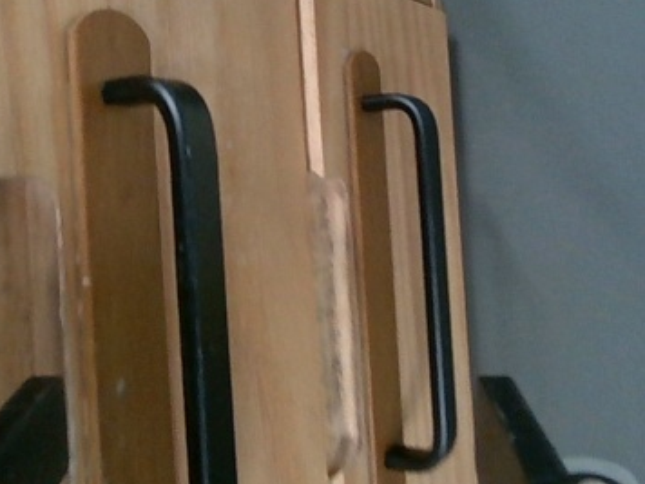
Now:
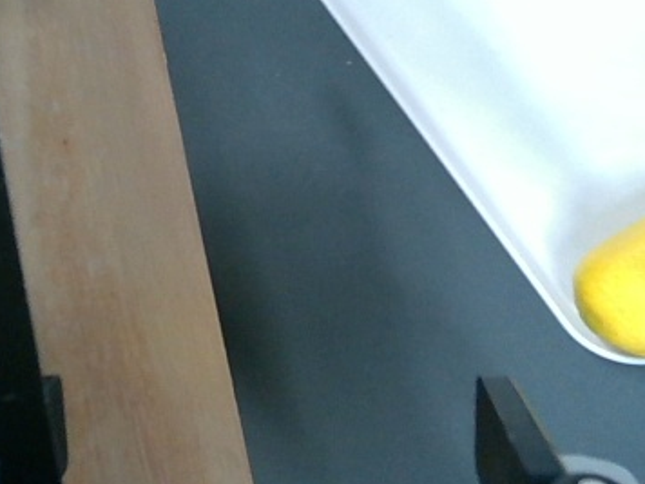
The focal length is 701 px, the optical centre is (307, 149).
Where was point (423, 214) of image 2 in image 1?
out of view
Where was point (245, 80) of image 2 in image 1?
[626, 70]
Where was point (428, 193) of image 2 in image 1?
out of view
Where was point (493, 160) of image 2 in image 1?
out of view
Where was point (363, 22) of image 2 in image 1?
out of view
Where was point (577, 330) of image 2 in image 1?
out of view
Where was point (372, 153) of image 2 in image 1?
out of view
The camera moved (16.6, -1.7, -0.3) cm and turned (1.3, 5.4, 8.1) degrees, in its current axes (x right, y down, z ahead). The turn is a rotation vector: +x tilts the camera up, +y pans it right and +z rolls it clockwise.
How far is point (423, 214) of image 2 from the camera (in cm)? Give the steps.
Same point in image 1: out of view, so can't triangulate
Depth by eye ≈ 35.6 cm
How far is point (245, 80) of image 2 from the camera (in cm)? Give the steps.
Same point in image 1: (626, 70)
Lens distortion: small
Corrected for the turn = (626, 70) rotated by (-1.3, -5.4, -8.1) degrees = (536, 51)
Parallax in x = 536 - 245 = 291 px
Pixels from centre = 536 - 307 = 229 px
Depth = (focal length · move right - pixels from centre · move ahead) / parallax = (701 · 16.6 - 229 · (-0.3)) / 291 = (11636.6 - (-68.7)) / 291 = 11705.3 / 291 = 40.2 cm
